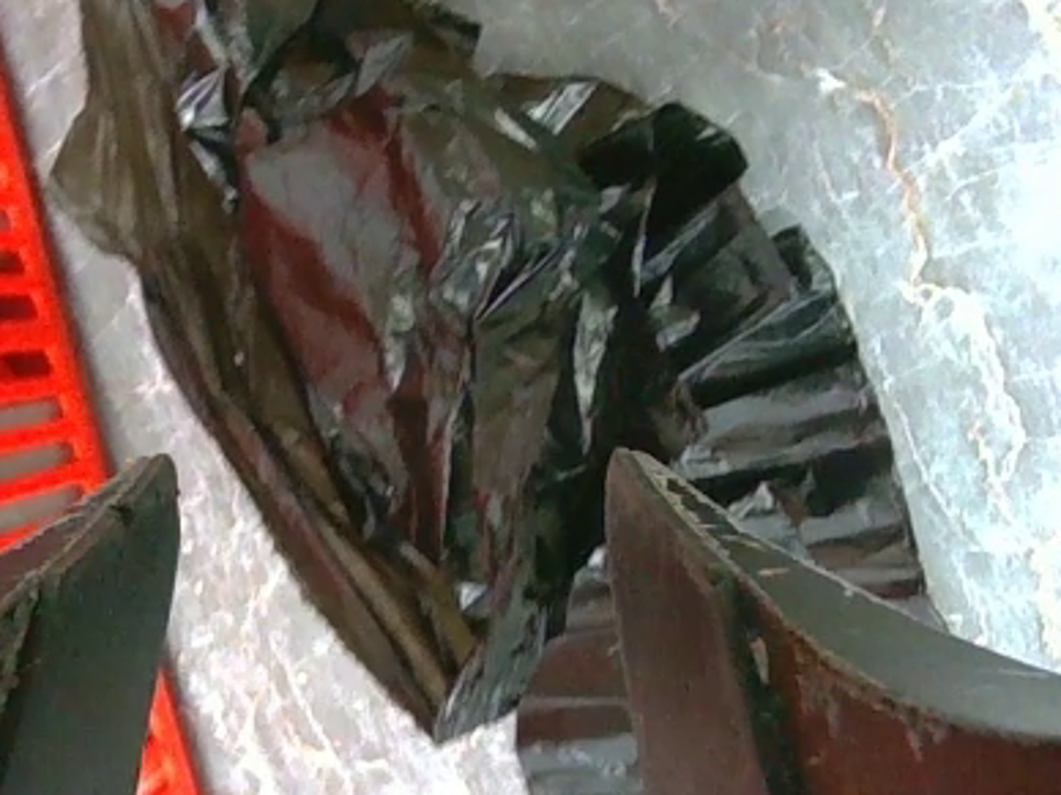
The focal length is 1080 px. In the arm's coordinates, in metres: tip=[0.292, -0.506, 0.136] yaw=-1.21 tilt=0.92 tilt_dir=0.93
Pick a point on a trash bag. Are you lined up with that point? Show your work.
Trash bag: pixel (438, 285)
Going straight down, the gripper lands at: (556, 424)
Gap right in the image ≈ -0.028 m
Gap up in the image ≈ 0.023 m
Image right, in the arm's axes = (cos(yaw), sin(yaw)) = (cos(-1.21), sin(-1.21)) = (0.353, -0.936)
Image up, in the arm's axes = (-sin(yaw), cos(yaw)) = (0.936, 0.353)
Move = gap right × image right + gap up × image up = -0.028 × (0.353, -0.936) + 0.023 × (0.936, 0.353) = (0.012, 0.034) m
Target = tip + move = (0.292, -0.506) + (0.012, 0.034) = (0.304, -0.472) m
Distance to move = √(0.012² + 0.034²) = 0.036 m
Lined up (within 0.02 m)? 0.036 ≥ 0.02, so no
